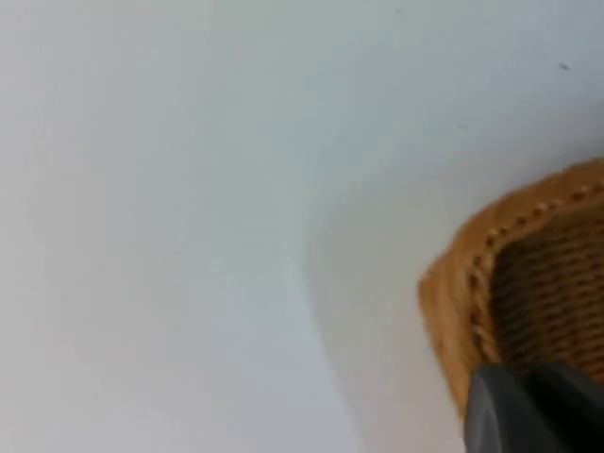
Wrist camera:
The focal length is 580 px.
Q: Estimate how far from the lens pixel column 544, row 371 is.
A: Approximately 11 centimetres.
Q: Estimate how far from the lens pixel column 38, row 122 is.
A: Approximately 20 centimetres.
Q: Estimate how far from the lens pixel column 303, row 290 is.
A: Approximately 24 centimetres.
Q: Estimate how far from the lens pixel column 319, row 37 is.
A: Approximately 24 centimetres.
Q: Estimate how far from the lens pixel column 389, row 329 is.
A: Approximately 25 centimetres.
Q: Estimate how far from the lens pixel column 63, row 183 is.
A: Approximately 21 centimetres.
